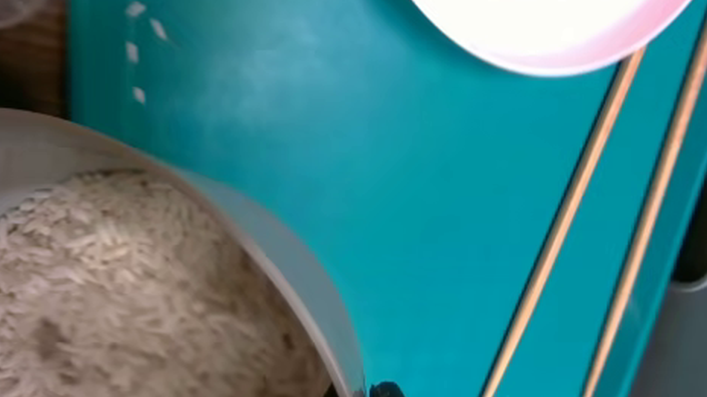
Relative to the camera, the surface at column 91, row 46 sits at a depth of 6.5 inches.
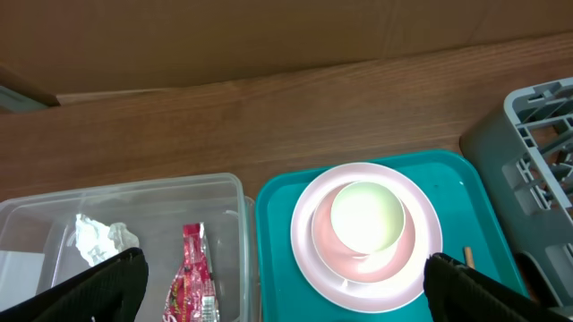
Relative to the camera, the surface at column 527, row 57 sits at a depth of 18.1 inches.
